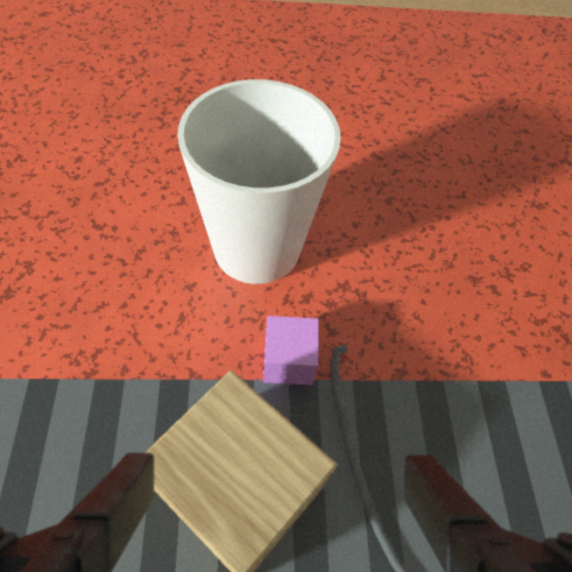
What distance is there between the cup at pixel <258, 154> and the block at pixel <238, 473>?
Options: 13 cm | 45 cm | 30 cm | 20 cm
20 cm

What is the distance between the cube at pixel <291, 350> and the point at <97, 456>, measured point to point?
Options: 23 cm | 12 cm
12 cm

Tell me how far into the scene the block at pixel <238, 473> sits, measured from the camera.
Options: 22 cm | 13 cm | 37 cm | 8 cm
22 cm

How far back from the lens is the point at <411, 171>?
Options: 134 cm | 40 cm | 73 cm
40 cm

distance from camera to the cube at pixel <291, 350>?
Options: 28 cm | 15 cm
28 cm

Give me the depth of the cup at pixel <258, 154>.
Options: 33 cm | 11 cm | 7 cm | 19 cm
33 cm

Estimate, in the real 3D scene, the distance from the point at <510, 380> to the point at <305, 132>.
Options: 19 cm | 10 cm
19 cm

